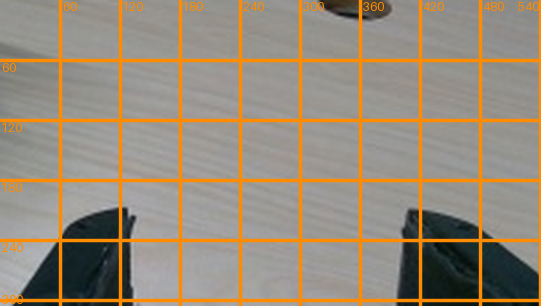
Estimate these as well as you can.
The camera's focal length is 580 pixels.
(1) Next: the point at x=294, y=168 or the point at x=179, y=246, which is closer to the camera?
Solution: the point at x=179, y=246
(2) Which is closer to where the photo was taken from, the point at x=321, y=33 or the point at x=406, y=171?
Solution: the point at x=406, y=171
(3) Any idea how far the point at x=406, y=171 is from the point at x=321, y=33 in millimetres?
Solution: 133 mm
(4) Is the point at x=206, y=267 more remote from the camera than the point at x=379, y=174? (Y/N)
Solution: N
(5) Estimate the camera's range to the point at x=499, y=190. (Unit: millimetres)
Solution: 272 mm
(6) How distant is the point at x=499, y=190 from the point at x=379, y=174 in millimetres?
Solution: 54 mm
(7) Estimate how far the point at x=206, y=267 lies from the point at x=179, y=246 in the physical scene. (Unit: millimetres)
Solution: 15 mm
